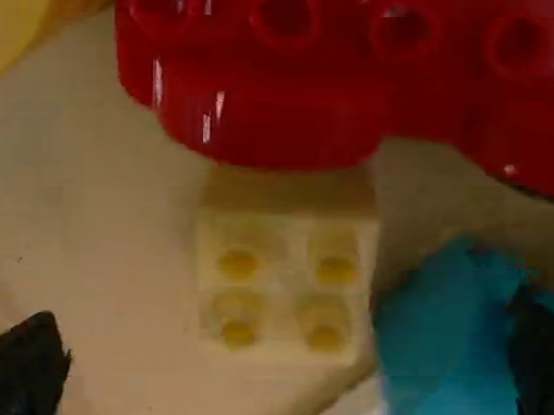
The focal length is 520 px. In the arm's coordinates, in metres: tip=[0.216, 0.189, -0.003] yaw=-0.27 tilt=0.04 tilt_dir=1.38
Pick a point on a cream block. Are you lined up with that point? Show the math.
Cream block: pixel (285, 282)
Spot straight below the gripper: (287, 322)
Offset right in the image ~ 0.000 m
Offset up in the image ~ 0.009 m
Image right, in the arm's axes = (cos(yaw), sin(yaw)) = (cos(-0.27), sin(-0.27)) = (0.964, -0.267)
Image up, in the arm's axes = (-sin(yaw), cos(yaw)) = (0.267, 0.964)
Move = offset right * image right + offset up * image up = 0.000 * (0.964, -0.267) + 0.009 * (0.267, 0.964) = (0.002, 0.009) m
Target = tip + move = (0.216, 0.189) + (0.002, 0.009) = (0.218, 0.198) m
Length of the move = sqrt(0.002**2 + 0.009**2) = 0.009 m
Lined up (within 0.02 m)? 0.009 < 0.02, so yes
